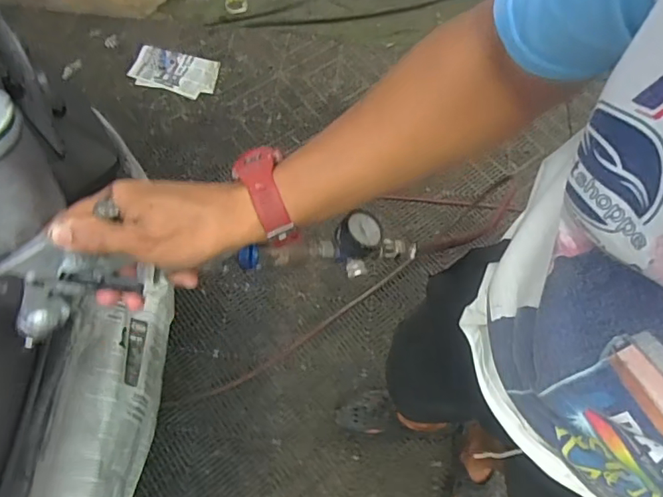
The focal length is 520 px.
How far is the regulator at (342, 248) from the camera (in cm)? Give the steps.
Edge pixels: (237, 260), (416, 245)
Physical size ≈ 16.6 cm
Size in the image = √((416 − 237)² + (260 − 245)²) = 180 px
Distance from the camera = focal length × physical size / size in the image = 520 × 16.6 / 180 = 48.0 cm
